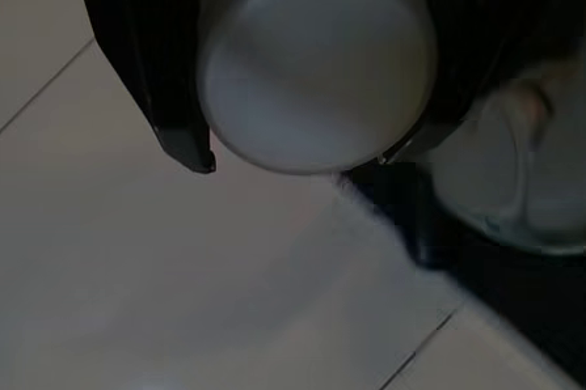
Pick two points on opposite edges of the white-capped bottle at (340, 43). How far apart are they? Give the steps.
Real span ≈ 3.3 cm
Endpoints: (198, 43), (435, 43)
Apparent span = 435 - 198 = 237 px
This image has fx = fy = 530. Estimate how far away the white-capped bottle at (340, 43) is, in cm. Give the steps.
Depth = focal length · real span / apparent span = 530 · 3.3 / 237 = 7.4 cm
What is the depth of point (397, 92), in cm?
7.8
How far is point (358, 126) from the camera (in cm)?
8.2
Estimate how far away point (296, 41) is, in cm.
7.2
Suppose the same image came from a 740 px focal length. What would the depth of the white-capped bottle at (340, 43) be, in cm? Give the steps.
Depth = focal length · real span / apparent span = 740 · 3.3 / 237 = 10.3 cm
